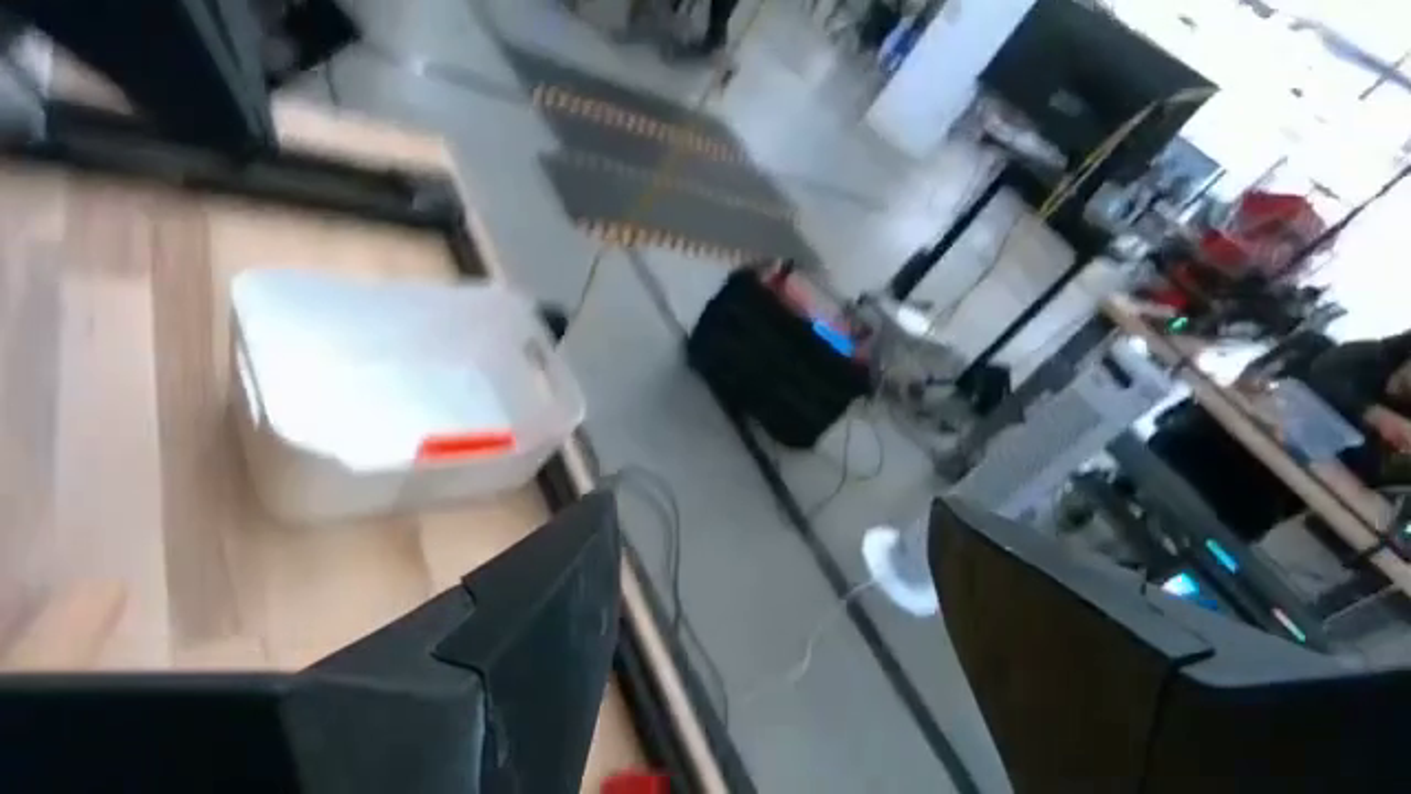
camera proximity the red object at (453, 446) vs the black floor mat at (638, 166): The red object.
